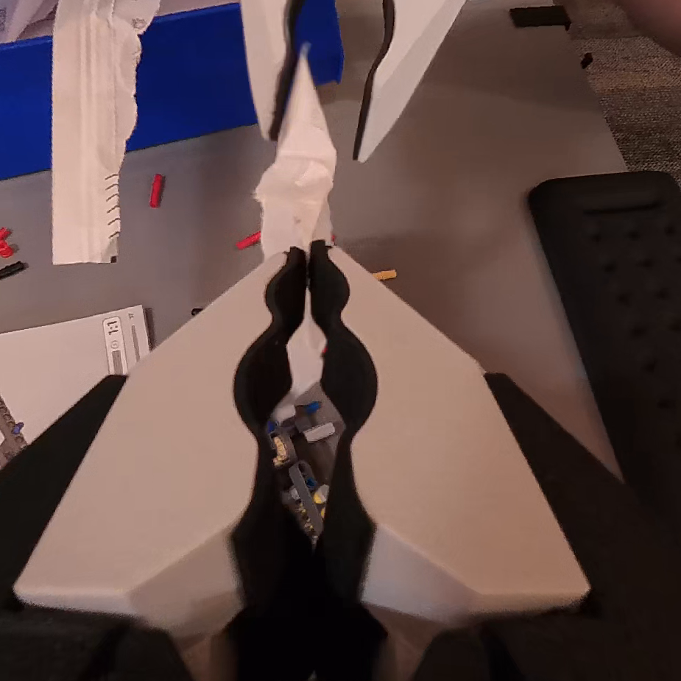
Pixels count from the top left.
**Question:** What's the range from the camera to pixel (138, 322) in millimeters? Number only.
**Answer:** 332

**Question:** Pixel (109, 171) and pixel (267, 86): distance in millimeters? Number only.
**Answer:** 115

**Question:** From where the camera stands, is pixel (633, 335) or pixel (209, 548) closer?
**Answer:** pixel (209, 548)

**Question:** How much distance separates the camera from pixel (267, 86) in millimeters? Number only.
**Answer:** 180

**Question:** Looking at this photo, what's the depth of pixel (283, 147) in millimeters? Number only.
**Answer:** 169

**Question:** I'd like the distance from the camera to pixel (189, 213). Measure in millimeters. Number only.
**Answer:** 370

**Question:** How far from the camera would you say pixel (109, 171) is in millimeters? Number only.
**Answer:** 260

